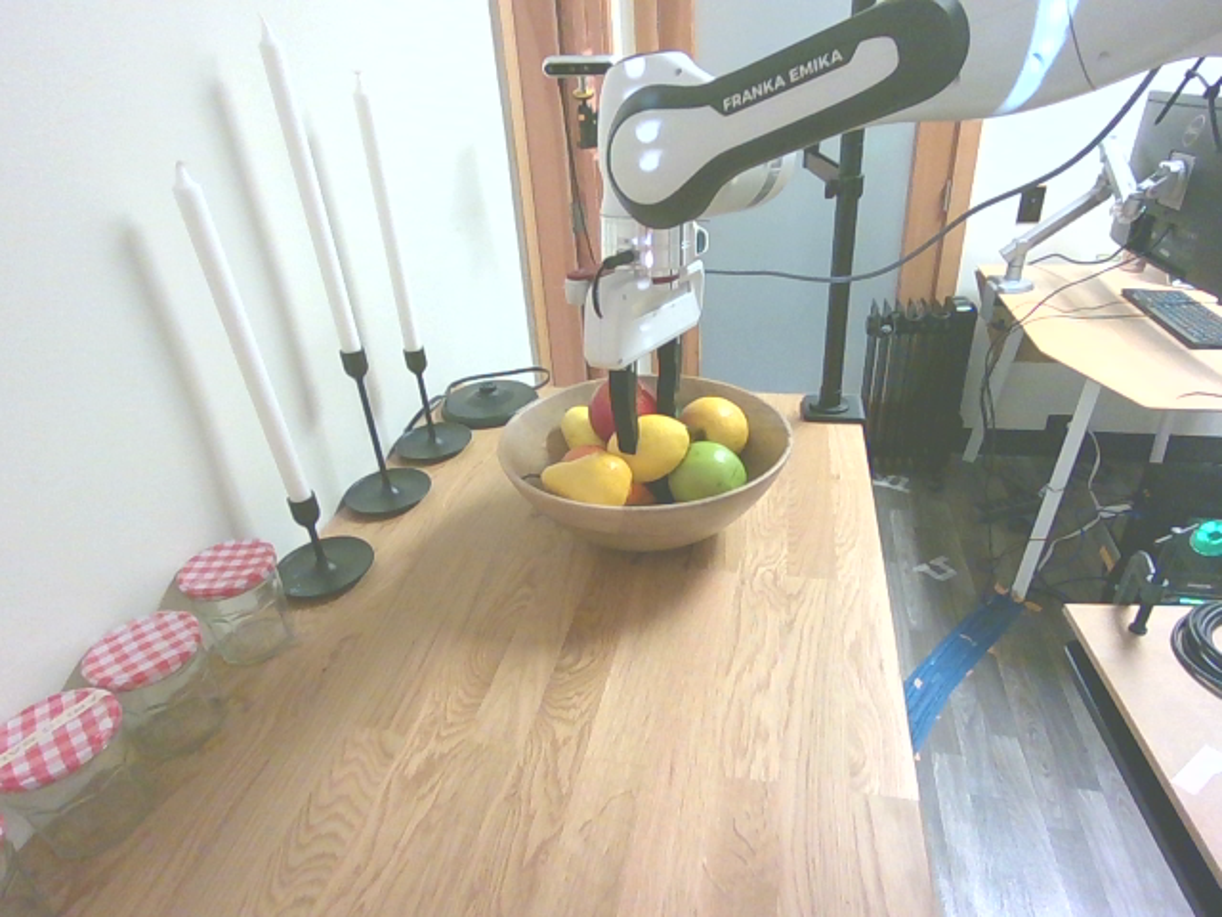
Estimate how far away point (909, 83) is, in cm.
45.3
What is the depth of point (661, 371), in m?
0.80
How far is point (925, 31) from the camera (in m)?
0.44
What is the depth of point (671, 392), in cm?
80.8
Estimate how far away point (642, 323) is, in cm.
69.7
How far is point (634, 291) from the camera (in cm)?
67.2
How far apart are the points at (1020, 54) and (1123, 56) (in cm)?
5.4
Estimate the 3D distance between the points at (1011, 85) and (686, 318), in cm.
37.6
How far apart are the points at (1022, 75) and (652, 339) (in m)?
0.36
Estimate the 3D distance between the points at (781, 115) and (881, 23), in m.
0.07
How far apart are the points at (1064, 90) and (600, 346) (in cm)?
37.2
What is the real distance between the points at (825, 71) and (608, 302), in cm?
25.0
